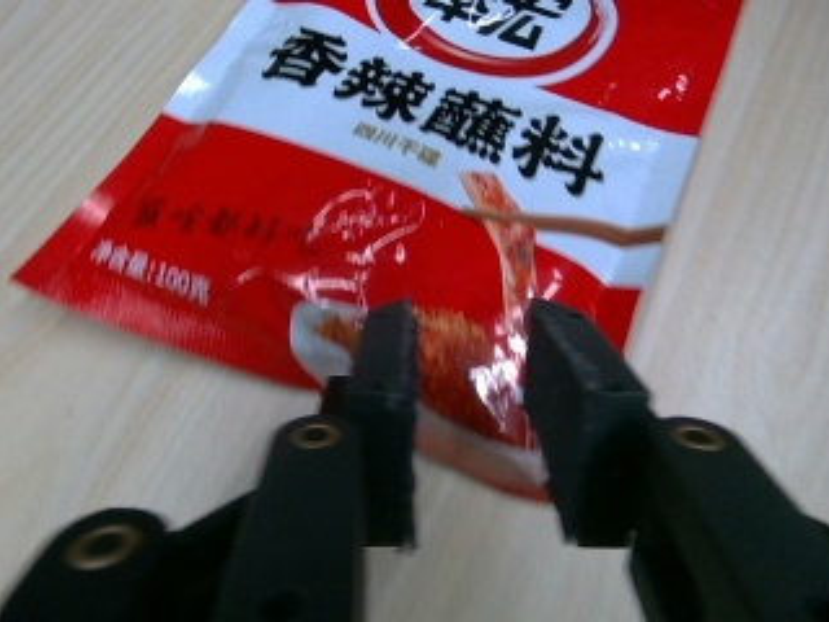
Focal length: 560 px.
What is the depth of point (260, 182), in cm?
15.6
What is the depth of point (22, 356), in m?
0.158
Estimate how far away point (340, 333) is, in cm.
14.3
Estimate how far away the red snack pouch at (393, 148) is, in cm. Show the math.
Physical size ≈ 15.7 cm
Endpoints: (199, 67), (655, 259)
Size in the image = √((655 - 199)² + (259 - 67)²) = 495 px
Distance = focal length × physical size / size in the image = 560 × 15.7 / 495 = 17.8 cm
